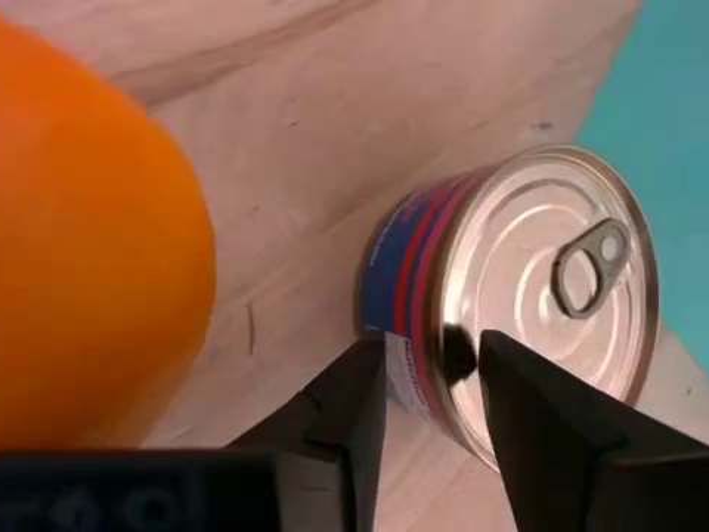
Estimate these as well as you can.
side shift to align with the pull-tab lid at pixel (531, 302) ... 2.5 centimeters to the right
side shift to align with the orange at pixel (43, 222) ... 7.8 centimeters to the left
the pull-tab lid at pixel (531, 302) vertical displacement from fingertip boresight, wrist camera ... 0.7 centimeters up
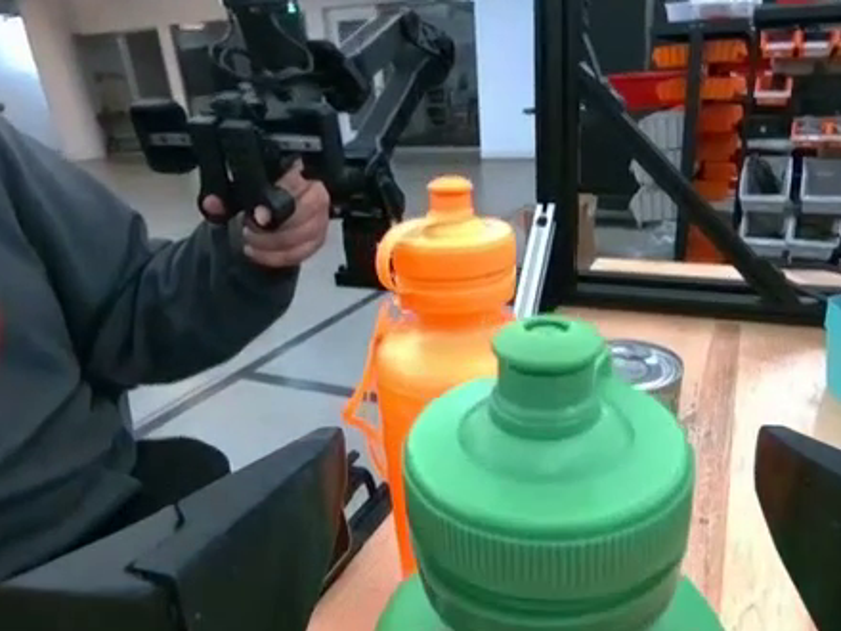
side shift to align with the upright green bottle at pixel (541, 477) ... 0.3 centimeters to the left
